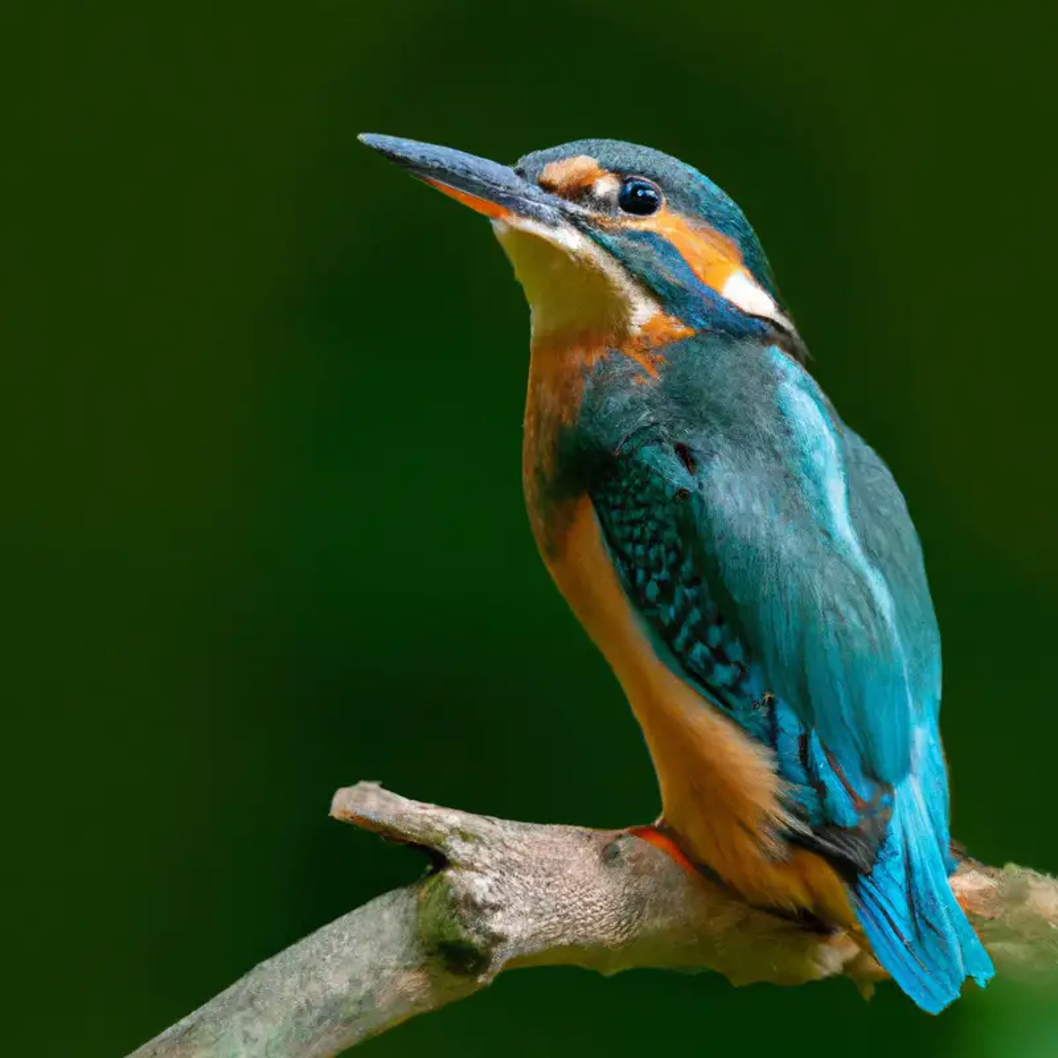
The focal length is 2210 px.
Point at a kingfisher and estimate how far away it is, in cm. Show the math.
Position in the image: (732, 550)
Edge pixels: (553, 147), (930, 1007)
Span in the image = √((930 - 553)² + (1007 - 147)²) = 939 px
Actual span ≈ 13.8 cm
Distance from the camera = focal length · actual span / span in the image = 2210 · 13.8 / 939 = 32.5 cm
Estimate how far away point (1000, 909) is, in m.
0.347
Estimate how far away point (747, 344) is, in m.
0.332
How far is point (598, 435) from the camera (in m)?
0.325
